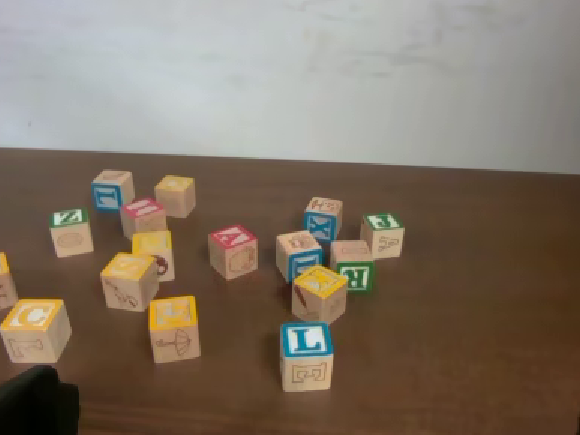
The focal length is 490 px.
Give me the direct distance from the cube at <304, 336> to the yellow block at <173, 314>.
9.0 cm
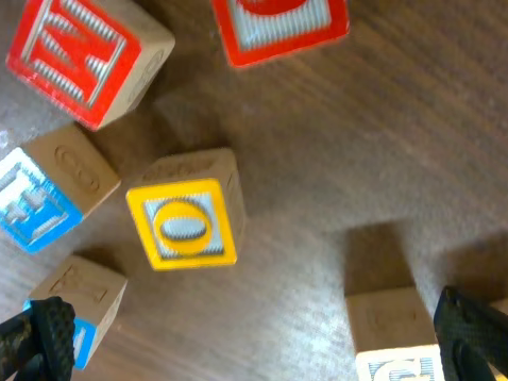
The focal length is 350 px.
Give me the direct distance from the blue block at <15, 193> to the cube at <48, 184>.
1.3 cm
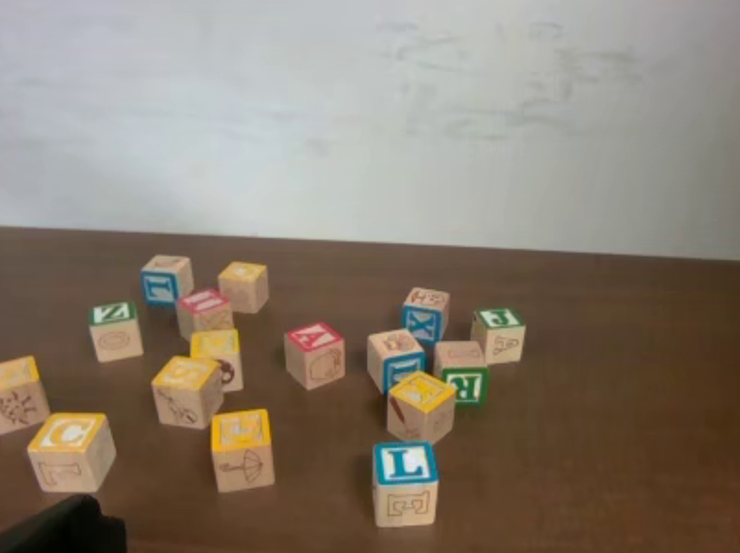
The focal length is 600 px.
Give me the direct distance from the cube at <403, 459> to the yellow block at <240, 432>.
9.0 cm
